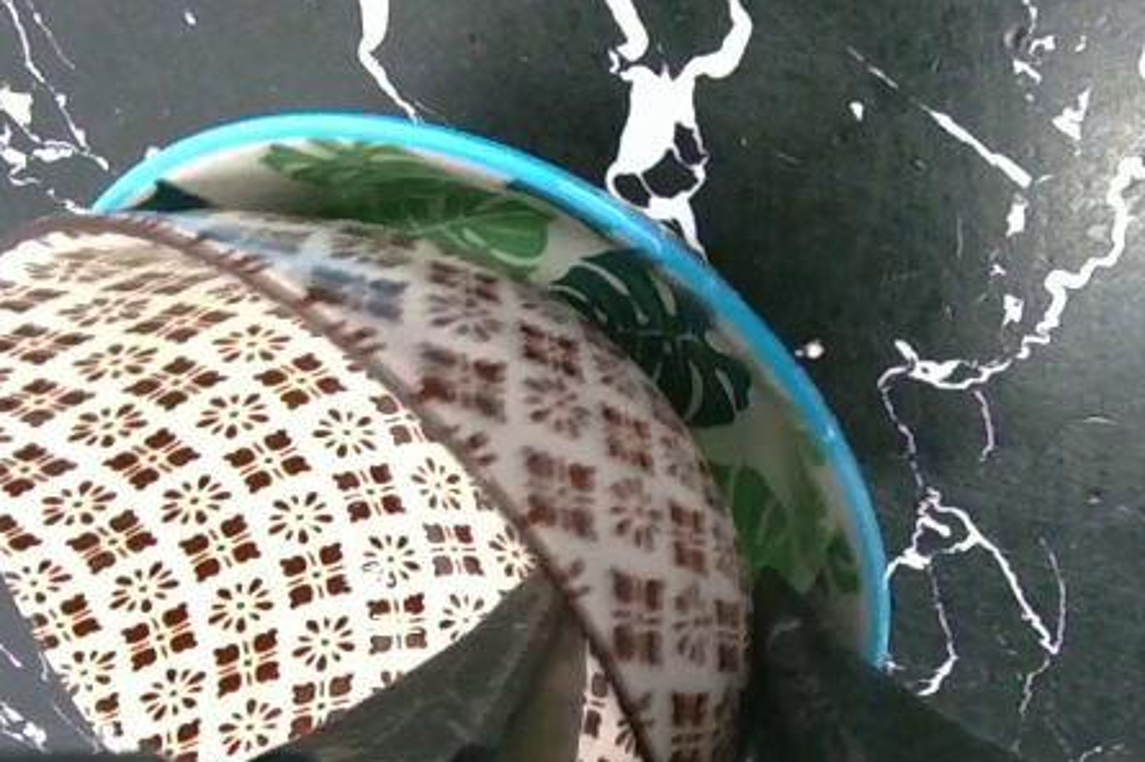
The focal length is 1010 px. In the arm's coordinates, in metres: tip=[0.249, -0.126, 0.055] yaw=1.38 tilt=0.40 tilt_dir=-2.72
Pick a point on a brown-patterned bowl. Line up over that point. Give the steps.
Brown-patterned bowl: pixel (276, 446)
Where the gripper would land: (717, 445)
Error right in the picture: about -0.073 m
Error up in the picture: about 0.003 m
Picture right, in the arm's axes = (cos(yaw), sin(yaw)) = (cos(1.38), sin(1.38)) = (0.190, 0.982)
Picture up, in the arm's axes = (-sin(yaw), cos(yaw)) = (-0.982, 0.190)
Move = error right * picture right + error up * picture up = -0.073 * (0.190, 0.982) + 0.003 * (-0.982, 0.190) = (-0.017, -0.071) m
Target = tip + move = (0.249, -0.126) + (-0.017, -0.071) = (0.232, -0.197) m
Length of the move = sqrt((-0.017)^2 + (-0.071)^2) = 0.073 m
Lined up before moving (within 0.02 m)? 0.073 >= 0.02, so no
